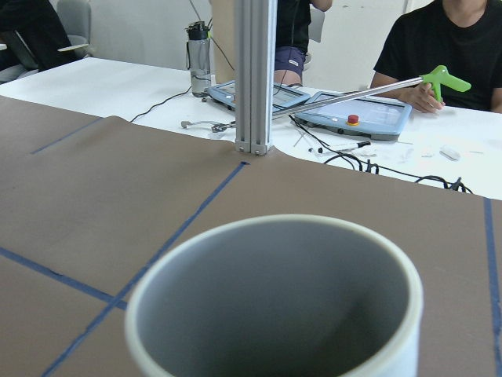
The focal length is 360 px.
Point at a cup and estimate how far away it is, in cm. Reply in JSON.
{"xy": [278, 294], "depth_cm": 12.0}
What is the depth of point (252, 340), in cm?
12.6
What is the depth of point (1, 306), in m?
0.408
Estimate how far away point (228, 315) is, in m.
0.120
